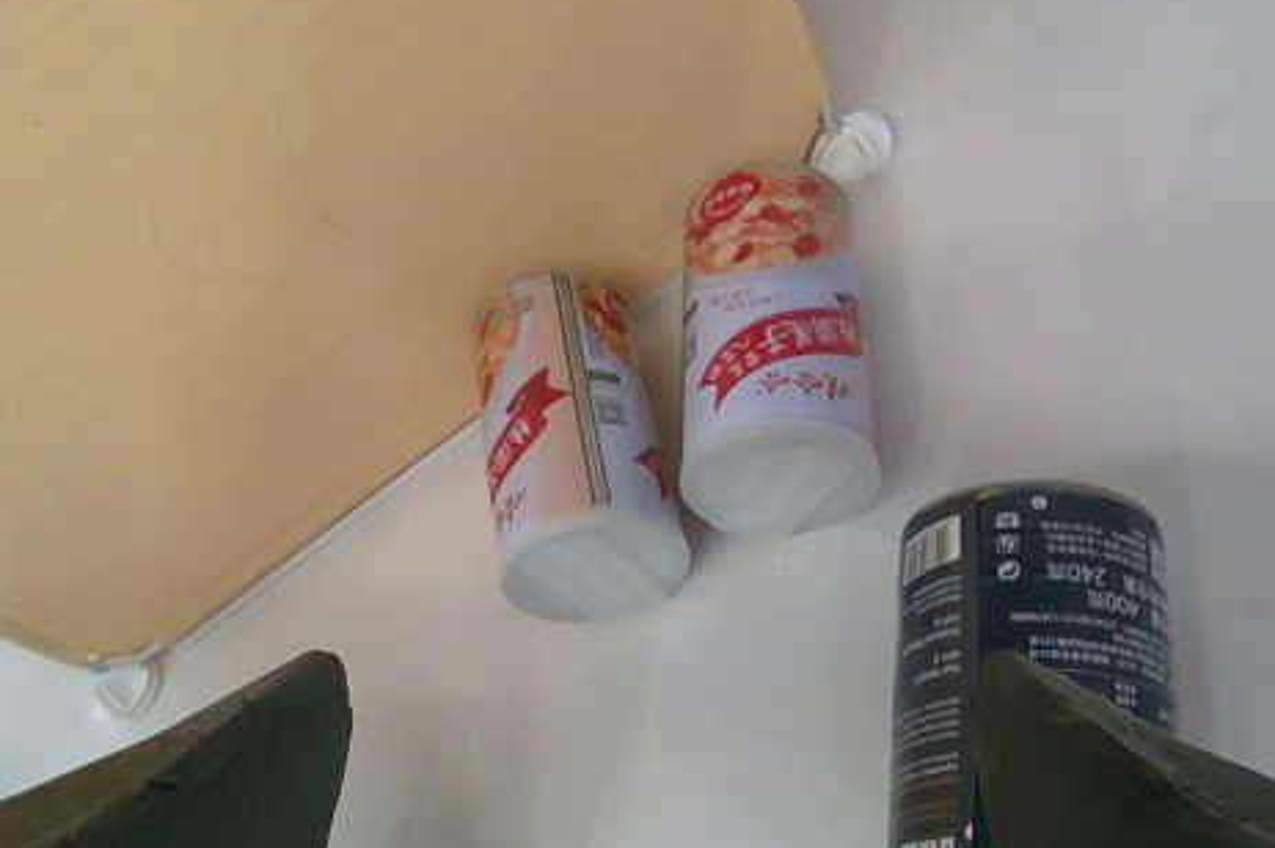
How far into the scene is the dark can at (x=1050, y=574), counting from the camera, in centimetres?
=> roughly 26.9 cm
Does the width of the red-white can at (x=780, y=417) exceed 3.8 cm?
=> yep
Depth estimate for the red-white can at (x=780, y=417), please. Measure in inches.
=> roughly 13.2 in
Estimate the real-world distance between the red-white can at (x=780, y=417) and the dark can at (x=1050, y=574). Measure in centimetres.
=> roughly 10.2 cm
